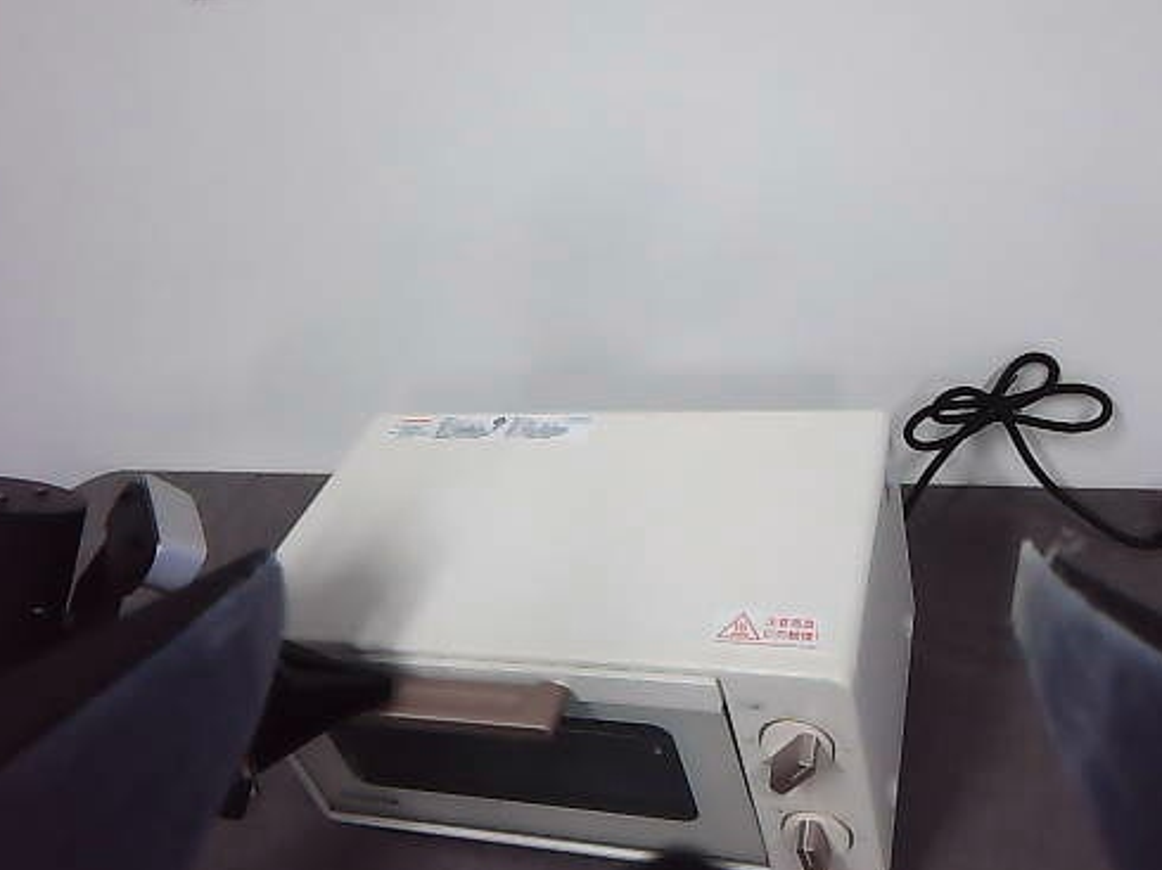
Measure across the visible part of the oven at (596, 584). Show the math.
Physical size ≈ 26.3 cm
Edges: (596, 411), (596, 852)
Size in pixels = 852 - 411 = 441 px
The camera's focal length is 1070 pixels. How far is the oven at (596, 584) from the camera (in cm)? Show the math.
Distance = focal length * physical size / size in pixels = 1070 * 26.3 / 441 = 63.8 cm
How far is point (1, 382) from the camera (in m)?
1.055
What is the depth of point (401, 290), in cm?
87.6
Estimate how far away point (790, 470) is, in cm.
61.2
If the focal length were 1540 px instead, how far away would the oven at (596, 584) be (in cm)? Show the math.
Distance = focal length * physical size / size in pixels = 1540 * 26.3 / 441 = 91.8 cm
